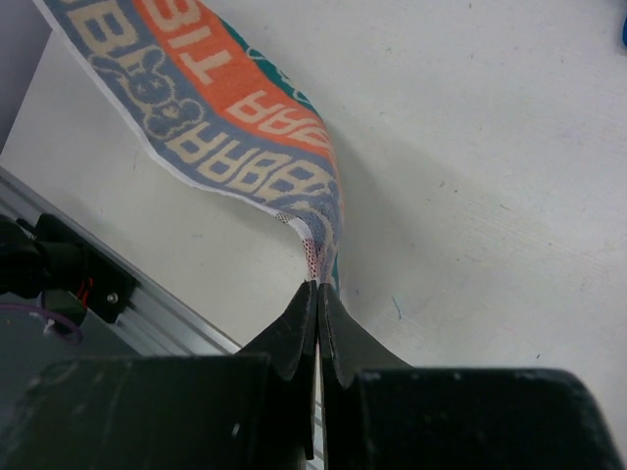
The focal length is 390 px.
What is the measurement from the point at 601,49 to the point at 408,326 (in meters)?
0.318

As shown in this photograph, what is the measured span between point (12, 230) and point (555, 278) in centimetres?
58.0

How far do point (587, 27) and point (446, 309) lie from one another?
0.298m

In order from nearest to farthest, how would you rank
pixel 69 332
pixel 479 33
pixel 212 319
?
pixel 479 33
pixel 212 319
pixel 69 332

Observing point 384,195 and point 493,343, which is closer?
point 493,343

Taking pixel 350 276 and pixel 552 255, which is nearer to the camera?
pixel 552 255

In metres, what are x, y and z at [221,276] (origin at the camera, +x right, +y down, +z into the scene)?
(-0.121, 0.043, 0.468)

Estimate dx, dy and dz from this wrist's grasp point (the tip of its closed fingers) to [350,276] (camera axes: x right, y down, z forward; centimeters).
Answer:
(3.2, 2.0, 26.7)

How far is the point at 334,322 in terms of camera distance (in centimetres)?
9.7

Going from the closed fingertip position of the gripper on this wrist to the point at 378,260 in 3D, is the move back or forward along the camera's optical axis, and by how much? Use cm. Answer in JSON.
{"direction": "forward", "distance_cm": 25.9}

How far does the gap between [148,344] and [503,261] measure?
16.96 inches

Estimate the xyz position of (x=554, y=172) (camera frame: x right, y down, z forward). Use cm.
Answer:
(21.9, -6.4, 35.9)

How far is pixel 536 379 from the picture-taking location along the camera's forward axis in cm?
3.2

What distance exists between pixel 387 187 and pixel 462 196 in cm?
7.7

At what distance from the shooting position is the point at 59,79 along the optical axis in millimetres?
578

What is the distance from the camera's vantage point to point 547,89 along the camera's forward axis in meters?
0.365

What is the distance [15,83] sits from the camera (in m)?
0.612

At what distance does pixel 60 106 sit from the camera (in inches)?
22.61

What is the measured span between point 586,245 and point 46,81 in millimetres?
751

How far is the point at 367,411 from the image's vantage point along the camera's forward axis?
0.033 meters

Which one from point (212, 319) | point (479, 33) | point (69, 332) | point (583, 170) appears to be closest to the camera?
point (583, 170)

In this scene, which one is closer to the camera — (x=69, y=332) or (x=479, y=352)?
(x=479, y=352)

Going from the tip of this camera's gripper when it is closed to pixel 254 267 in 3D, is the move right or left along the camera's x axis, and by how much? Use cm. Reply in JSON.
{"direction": "left", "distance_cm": 7.8}

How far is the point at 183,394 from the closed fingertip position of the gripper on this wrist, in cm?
11.8

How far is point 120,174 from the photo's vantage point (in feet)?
1.731

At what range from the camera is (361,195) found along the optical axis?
1.370ft

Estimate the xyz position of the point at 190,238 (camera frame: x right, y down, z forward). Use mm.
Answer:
(-165, -3, 485)
